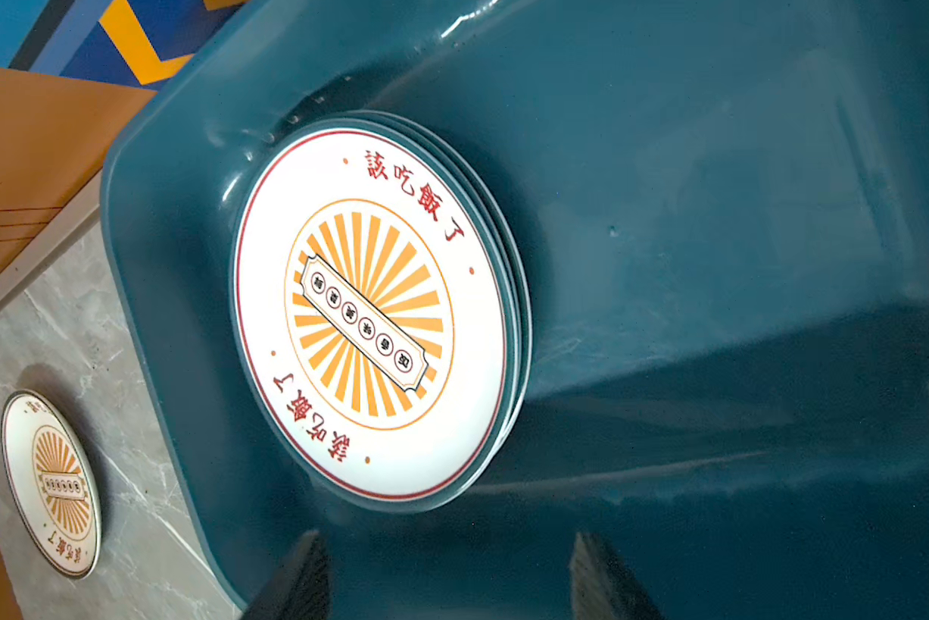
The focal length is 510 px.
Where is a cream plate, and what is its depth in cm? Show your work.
Pixel: (50, 477)
Opposite edges: (19, 391), (85, 575)
Span in pixels = sqrt((85 - 19)^2 + (575 - 391)^2) = 195 px
Physical span: about 18.0 cm
Depth = focal length * physical span / span in pixels = 510 * 18.0 / 195 = 47.1 cm
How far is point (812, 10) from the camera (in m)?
0.166
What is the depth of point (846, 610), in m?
0.146
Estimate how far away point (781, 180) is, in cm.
17.9
